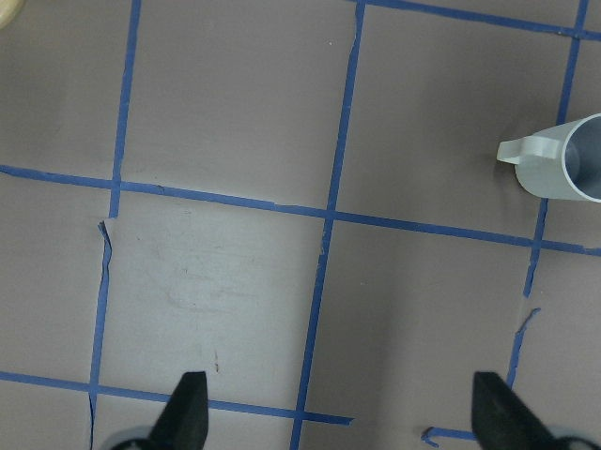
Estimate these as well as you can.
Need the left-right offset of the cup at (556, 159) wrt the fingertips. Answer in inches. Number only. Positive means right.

+8.7

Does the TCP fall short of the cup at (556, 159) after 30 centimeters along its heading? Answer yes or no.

no

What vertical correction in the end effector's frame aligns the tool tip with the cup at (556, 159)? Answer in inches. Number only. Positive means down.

-3.7

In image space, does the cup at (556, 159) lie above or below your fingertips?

above

